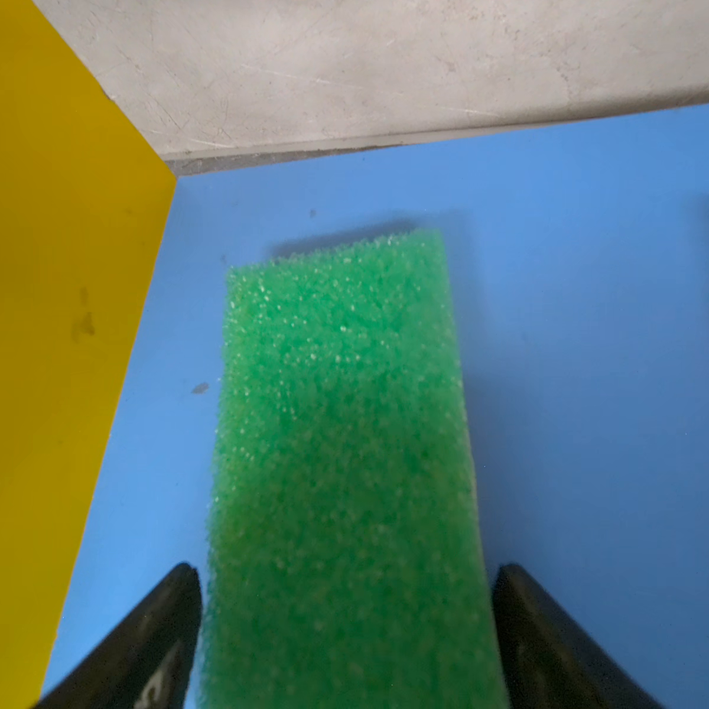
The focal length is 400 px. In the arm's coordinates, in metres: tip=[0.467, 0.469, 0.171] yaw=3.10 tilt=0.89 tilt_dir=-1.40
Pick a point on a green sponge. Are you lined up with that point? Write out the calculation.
Green sponge: at (347, 618)
Where the gripper would land if it went straight down: (344, 582)
Offset right in the image ~ 0.002 m
Offset up in the image ~ -0.006 m
Image right, in the arm's axes = (cos(yaw), sin(yaw)) = (cos(3.10), sin(3.10)) = (-0.999, 0.042)
Image up, in the arm's axes = (-sin(yaw), cos(yaw)) = (-0.042, -0.999)
Move = offset right * image right + offset up * image up = 0.002 * (-0.999, 0.042) + (-0.006) * (-0.042, -0.999) = (-0.002, 0.006) m
New position = tip + move = (0.467, 0.469) + (-0.002, 0.006) = (0.465, 0.475) m
Length of the move = sqrt((-0.002)**2 + 0.006**2) = 0.006 m
Lined up (within 0.02 m)? 0.006 < 0.02, so yes
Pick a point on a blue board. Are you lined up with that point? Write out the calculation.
Blue board: at (654, 498)
Where the gripper would land if it went straight down: (344, 582)
Offset right in the image ~ 0.074 m
Offset up in the image ~ 0.017 m
Image right, in the arm's axes = (cos(yaw), sin(yaw)) = (cos(3.10), sin(3.10)) = (-0.999, 0.042)
Image up, in the arm's axes = (-sin(yaw), cos(yaw)) = (-0.042, -0.999)
Move = offset right * image right + offset up * image up = 0.074 * (-0.999, 0.042) + 0.017 * (-0.042, -0.999) = (-0.075, -0.014) m
New position = tip + move = (0.467, 0.469) + (-0.075, -0.014) = (0.392, 0.455) m
Length of the move = sqrt((-0.075)**2 + (-0.014)**2) = 0.076 m
Lined up (within 0.02 m)? 0.076 >= 0.02, so no
